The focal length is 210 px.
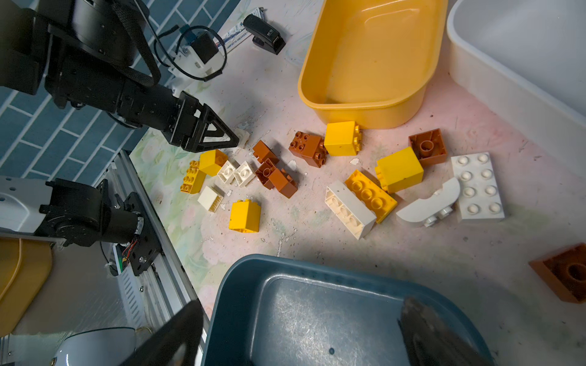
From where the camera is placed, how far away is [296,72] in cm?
39.1

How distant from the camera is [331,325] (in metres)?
0.232

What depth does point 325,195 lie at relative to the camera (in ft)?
0.863

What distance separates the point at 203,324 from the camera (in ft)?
0.309

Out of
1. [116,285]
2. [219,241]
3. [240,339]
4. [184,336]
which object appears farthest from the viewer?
[116,285]

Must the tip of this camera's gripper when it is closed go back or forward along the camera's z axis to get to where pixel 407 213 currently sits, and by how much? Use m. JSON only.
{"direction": "forward", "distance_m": 0.114}

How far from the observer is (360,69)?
12.73 inches

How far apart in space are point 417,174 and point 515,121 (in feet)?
0.337

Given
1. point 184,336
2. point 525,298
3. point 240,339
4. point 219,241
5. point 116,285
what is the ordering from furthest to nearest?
point 116,285 → point 219,241 → point 240,339 → point 525,298 → point 184,336

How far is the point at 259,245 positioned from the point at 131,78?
249 mm

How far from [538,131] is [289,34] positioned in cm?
42.9

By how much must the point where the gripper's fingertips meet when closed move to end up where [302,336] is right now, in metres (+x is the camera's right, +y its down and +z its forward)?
(0.006, 0.108, 0.146)

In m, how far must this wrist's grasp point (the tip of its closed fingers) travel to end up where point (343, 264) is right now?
0.168

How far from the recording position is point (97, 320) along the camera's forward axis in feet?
1.360

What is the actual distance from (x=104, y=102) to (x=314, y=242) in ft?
0.963

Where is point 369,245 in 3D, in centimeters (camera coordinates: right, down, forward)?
(8.4, 6.0, 24.4)

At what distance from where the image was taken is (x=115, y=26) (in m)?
0.201

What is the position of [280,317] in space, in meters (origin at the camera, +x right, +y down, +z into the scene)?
(-0.022, 0.148, 0.258)

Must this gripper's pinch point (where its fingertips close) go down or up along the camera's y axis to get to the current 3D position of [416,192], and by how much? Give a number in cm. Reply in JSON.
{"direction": "up", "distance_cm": 4.9}

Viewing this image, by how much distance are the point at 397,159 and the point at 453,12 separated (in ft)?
0.501

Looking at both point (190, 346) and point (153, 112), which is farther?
point (153, 112)

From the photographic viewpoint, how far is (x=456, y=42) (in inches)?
8.14

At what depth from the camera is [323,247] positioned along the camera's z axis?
26.6 centimetres

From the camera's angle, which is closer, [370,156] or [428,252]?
[428,252]

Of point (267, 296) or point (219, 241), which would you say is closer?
point (267, 296)

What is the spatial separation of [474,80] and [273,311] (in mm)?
339

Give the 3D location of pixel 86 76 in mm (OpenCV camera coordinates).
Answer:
(-223, -114, 218)
